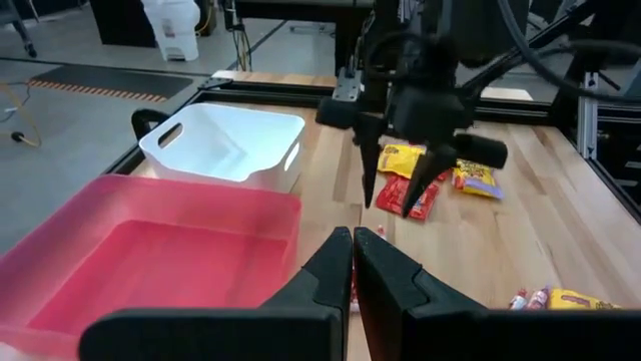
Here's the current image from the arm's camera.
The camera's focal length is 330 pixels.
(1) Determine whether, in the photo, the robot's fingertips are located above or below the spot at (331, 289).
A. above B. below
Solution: A
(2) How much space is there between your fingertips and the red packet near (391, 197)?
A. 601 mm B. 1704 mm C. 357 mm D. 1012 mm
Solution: C
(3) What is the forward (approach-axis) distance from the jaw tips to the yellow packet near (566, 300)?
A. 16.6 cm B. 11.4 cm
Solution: A
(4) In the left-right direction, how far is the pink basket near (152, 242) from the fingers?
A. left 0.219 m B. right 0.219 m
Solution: A
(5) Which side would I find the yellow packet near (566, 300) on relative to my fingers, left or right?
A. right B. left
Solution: A
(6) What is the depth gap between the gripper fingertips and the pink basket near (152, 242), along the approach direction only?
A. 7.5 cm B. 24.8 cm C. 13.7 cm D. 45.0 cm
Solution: B
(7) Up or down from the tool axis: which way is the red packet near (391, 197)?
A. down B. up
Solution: A
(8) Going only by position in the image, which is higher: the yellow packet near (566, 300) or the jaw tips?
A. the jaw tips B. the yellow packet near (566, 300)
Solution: A
